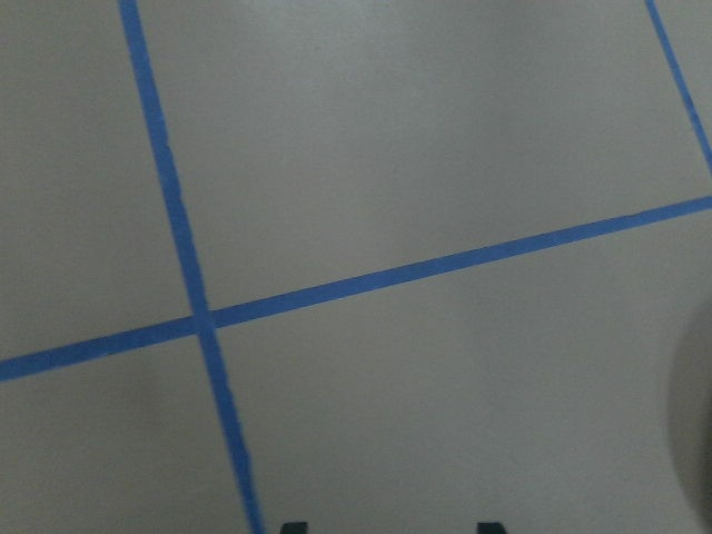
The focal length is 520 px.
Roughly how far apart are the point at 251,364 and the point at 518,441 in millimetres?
167

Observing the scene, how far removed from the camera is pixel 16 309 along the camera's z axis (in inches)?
10.00

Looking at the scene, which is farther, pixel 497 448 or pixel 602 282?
pixel 602 282

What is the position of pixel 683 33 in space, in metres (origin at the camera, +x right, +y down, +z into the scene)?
(0.267, -0.193, 0.420)

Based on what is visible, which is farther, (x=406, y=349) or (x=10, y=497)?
(x=406, y=349)

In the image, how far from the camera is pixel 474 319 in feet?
1.05

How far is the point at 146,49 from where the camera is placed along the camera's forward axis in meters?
0.29

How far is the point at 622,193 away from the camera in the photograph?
37.1cm

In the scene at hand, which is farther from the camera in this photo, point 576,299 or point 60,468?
point 576,299

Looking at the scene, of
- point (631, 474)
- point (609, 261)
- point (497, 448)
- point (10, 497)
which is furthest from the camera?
point (609, 261)

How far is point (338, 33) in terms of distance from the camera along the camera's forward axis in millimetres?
331

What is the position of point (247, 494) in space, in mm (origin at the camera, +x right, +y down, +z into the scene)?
(-56, 115, 266)

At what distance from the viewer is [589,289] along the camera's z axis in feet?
1.14

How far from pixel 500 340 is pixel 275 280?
144 millimetres

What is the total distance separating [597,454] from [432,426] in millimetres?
115

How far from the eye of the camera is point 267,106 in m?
0.31

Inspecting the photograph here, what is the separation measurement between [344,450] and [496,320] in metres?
0.12

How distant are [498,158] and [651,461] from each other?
0.727ft

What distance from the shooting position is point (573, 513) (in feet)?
1.03

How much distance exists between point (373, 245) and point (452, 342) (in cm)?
7.5

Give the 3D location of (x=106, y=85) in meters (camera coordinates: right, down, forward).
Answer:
(-0.138, -0.102, 0.286)

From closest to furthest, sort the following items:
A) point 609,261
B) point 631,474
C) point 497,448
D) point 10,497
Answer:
1. point 10,497
2. point 497,448
3. point 631,474
4. point 609,261

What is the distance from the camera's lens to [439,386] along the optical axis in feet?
1.00
